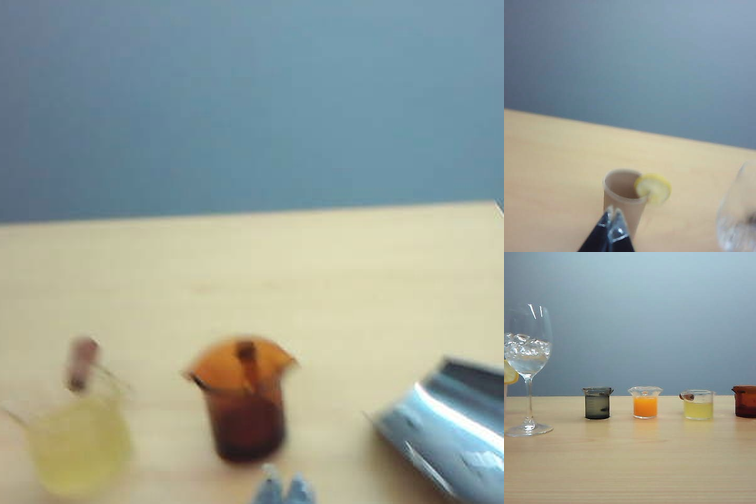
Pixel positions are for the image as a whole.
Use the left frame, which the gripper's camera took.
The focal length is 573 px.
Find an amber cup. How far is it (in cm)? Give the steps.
Pixel: (244, 402)
Opposite edges: (228, 339), (274, 452)
Apparent size = sqrt((274 - 228)**2 + (452 - 339)**2) = 122 px
True size ~ 8.0 cm
Depth = focal length * true size / apparent size = 573 * 8.0 / 122 = 37.6 cm
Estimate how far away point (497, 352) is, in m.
0.47
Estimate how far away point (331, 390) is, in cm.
43.5
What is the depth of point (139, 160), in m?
1.89
